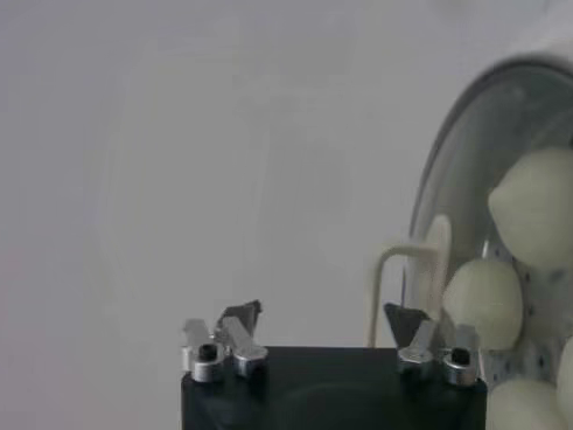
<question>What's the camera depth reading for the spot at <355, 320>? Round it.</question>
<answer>23 inches.</answer>
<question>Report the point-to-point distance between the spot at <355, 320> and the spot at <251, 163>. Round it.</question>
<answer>11 inches.</answer>
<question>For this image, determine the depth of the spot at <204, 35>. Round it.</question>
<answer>23 inches.</answer>
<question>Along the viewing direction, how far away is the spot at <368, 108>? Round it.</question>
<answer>22 inches.</answer>
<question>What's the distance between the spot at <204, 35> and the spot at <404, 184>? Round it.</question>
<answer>15 inches.</answer>
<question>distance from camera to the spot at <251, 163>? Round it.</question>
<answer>23 inches.</answer>
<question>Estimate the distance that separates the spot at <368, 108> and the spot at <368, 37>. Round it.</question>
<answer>4 inches.</answer>
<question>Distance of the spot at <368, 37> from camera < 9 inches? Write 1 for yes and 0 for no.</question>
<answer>0</answer>
